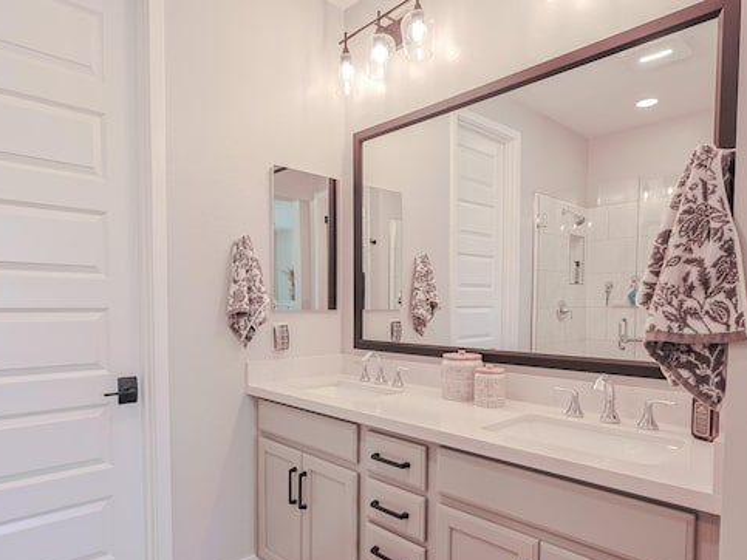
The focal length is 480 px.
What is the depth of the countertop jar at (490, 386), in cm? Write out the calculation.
Endpoints: (489, 364), (489, 408)
Actual span ≈ 15.7 cm
Span in the image = 408 − 364 = 44 px
Depth = focal length × actual span ÷ span in the image = 480 × 15.7 ÷ 44 = 171.3 cm
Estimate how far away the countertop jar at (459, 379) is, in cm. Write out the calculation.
Endpoints: (461, 349), (461, 401)
Actual span ≈ 20.4 cm
Span in the image = 401 − 349 = 52 px
Depth = focal length × actual span ÷ span in the image = 480 × 20.4 ÷ 52 = 188.3 cm
